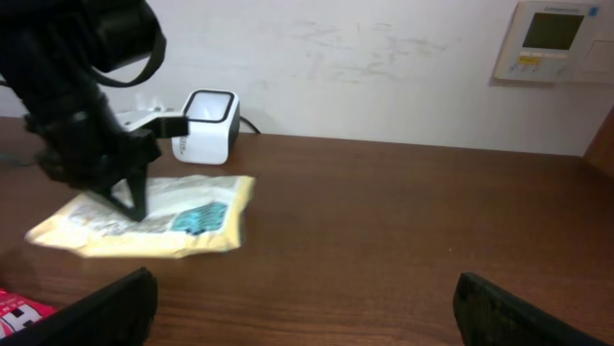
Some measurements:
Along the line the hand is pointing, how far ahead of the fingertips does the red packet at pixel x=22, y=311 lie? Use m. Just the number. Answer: 0.099
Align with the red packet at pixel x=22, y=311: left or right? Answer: left
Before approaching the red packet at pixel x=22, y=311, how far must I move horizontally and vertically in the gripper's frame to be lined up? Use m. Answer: left 0.218 and down 0.126
